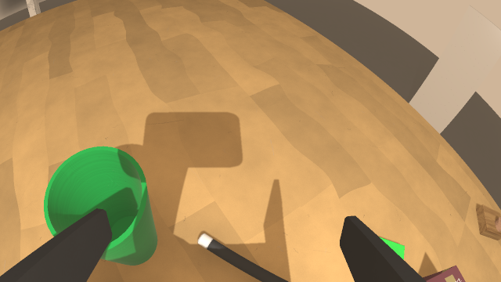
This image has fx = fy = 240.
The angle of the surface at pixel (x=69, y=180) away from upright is 7°.
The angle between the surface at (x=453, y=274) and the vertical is 17°.
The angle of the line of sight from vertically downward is 40°.
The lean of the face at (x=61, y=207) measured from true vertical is 7°.
